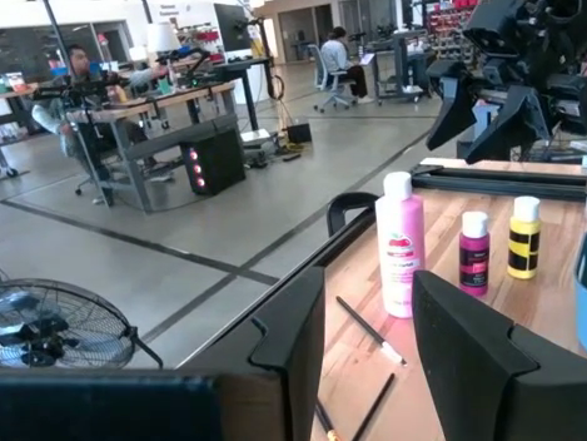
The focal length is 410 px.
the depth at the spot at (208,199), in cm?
354.1 centimetres from the camera.
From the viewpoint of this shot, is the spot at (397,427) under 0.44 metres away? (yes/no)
yes
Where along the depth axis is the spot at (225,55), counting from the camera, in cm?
I'd estimate 396.8 centimetres.
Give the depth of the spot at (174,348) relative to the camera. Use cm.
That's 180.9 centimetres.
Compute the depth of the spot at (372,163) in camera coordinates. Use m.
Approximately 3.720 metres.
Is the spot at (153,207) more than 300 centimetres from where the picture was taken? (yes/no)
yes
